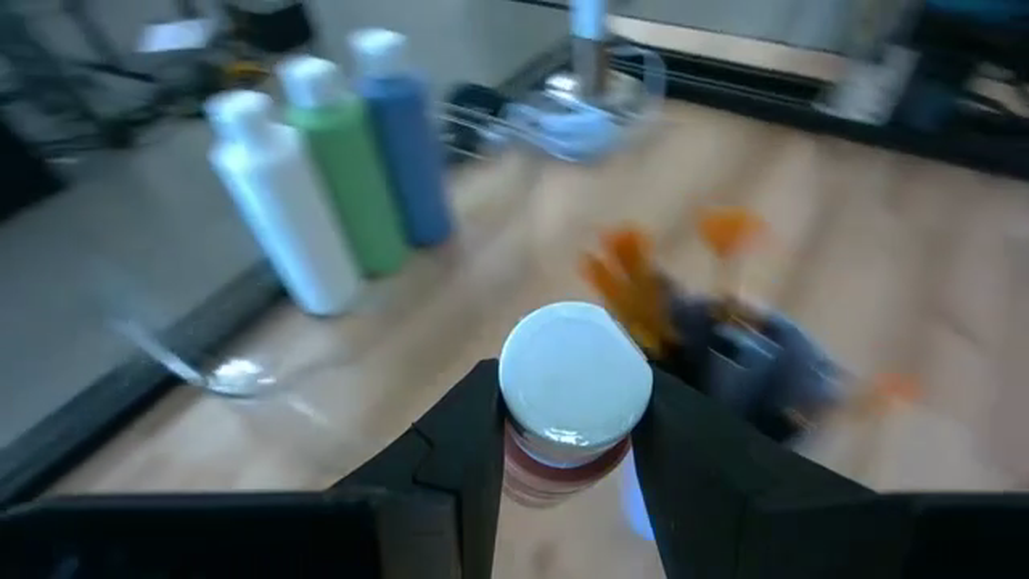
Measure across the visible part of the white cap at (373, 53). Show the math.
True size ≈ 3.3 cm
Endpoints: (352, 53), (404, 53)
Size in pixels = 404 - 352 = 52 px
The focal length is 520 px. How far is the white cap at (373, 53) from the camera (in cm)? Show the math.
Distance = focal length × true size / size in pixels = 520 × 3.3 / 52 = 33.0 cm
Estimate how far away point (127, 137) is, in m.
2.419
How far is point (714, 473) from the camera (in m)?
0.066
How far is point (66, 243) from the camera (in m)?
1.883
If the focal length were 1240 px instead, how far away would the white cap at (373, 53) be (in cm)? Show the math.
Distance = focal length × true size / size in pixels = 1240 × 3.3 / 52 = 78.7 cm
